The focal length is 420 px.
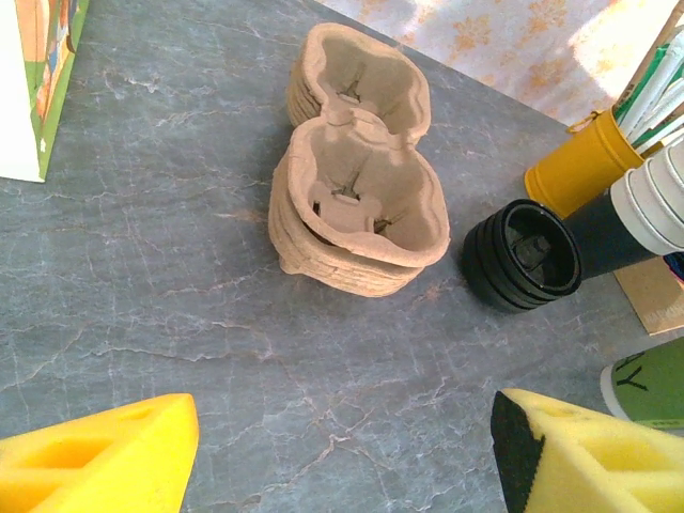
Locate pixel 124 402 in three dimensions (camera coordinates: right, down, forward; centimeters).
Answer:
(-11.1, 7.6, 21.9)

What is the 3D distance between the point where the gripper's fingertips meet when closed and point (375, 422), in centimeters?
20.3

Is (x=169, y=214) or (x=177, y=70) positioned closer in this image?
(x=169, y=214)

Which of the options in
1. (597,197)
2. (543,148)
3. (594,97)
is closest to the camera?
(597,197)

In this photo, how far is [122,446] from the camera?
67 millimetres

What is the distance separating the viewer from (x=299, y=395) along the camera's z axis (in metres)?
0.265

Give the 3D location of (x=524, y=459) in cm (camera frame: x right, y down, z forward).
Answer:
(3.5, 3.7, 7.7)

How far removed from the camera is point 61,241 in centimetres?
23.9

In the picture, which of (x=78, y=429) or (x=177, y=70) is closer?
(x=78, y=429)

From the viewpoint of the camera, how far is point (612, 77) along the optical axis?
24.60 inches

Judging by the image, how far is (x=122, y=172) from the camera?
27.4cm

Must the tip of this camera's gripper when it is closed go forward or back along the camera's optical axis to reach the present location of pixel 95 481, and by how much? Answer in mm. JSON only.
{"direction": "back", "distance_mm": 34}

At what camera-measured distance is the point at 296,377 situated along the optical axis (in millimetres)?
268

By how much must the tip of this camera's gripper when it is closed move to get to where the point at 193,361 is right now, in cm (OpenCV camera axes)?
(-8.4, 2.6, 15.0)

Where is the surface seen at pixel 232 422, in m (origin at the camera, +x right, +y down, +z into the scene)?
(-0.060, 0.094, 0.239)

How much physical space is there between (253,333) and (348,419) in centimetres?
8.3

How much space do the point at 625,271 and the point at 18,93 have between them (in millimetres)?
595

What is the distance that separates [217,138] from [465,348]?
261 mm

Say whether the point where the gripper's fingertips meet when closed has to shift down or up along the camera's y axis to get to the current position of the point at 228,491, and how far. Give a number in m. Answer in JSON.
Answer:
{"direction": "down", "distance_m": 0.090}

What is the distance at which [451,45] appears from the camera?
0.562 metres

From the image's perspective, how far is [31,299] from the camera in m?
0.219

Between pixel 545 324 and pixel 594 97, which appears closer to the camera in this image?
pixel 545 324

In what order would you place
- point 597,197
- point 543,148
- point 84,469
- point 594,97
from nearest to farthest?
point 84,469 < point 597,197 < point 543,148 < point 594,97

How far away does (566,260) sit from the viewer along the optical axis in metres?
0.366

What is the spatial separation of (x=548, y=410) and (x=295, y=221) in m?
0.174

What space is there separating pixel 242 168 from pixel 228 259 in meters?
0.080

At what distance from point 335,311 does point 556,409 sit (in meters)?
0.229
